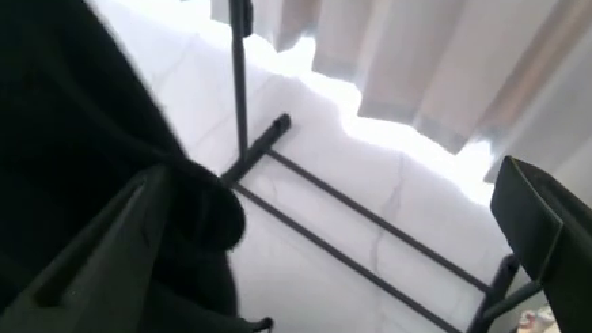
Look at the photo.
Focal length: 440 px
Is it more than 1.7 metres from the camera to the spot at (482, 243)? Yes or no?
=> no
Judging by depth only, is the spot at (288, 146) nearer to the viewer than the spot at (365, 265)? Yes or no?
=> no
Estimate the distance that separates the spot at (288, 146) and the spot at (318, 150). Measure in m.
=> About 0.09 metres, straight-line.
